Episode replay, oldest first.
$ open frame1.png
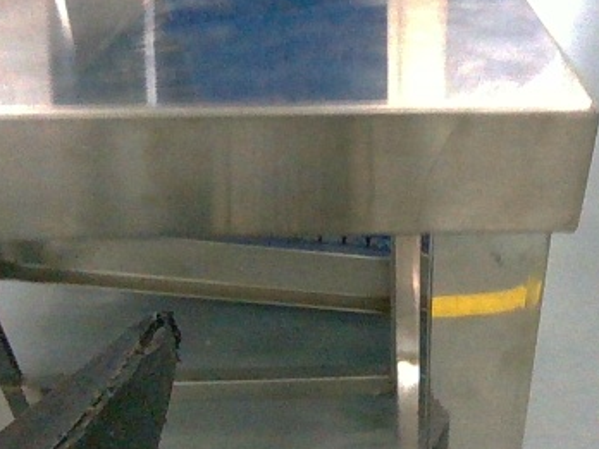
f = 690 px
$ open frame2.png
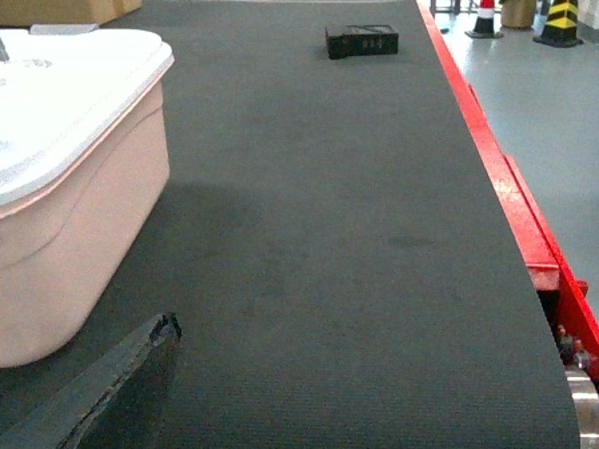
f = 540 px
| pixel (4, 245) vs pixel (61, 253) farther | Pixel (61, 253). |
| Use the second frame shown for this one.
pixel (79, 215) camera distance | 37.2 cm. |
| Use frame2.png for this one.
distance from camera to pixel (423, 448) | 34.0 cm. |
